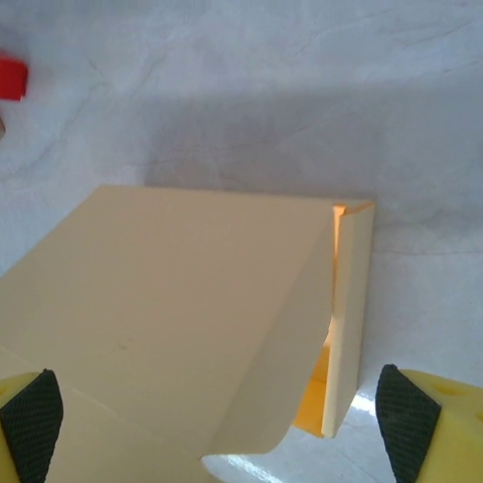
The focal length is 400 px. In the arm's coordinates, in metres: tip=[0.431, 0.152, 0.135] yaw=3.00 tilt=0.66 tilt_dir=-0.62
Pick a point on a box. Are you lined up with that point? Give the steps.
Box: at (176, 312)
Where the gripper would land if lowered straight down: (295, 328)
Error right in the image ≈ -0.041 m
Error up in the image ≈ 0.001 m
Image right, in the arm's axes = (cos(yaw), sin(yaw)) = (cos(3.00), sin(3.00)) = (-0.990, 0.141)
Image up, in the arm's axes = (-sin(yaw), cos(yaw)) = (-0.141, -0.990)
Move = error right × image right + error up × image up = -0.041 × (-0.990, 0.141) + 0.001 × (-0.141, -0.990) = (0.040, -0.007) m
Goal = tip + move = (0.431, 0.152) + (0.040, -0.007) = (0.471, 0.145) m
Length of the move = √(0.040² + (-0.007)²) = 0.041 m
Lined up (within 0.02 m)? 0.041 ≥ 0.02, so no
